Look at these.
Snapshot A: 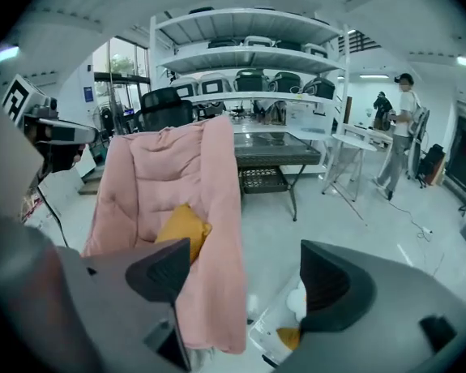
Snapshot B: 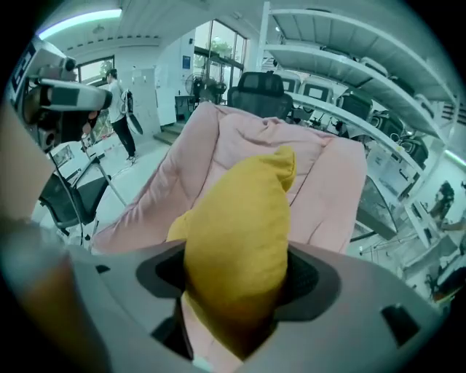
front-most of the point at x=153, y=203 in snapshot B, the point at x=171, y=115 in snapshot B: The point at x=153, y=203 in snapshot B
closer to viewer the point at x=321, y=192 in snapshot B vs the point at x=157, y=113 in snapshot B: The point at x=321, y=192 in snapshot B
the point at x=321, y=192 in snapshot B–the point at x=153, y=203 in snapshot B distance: 54.0 cm
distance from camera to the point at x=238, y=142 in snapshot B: 37.2 cm
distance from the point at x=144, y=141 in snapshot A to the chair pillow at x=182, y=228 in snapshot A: 44.1 cm
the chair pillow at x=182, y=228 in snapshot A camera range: 38.5 cm
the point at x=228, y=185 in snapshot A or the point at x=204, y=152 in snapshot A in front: The point at x=228, y=185 in snapshot A
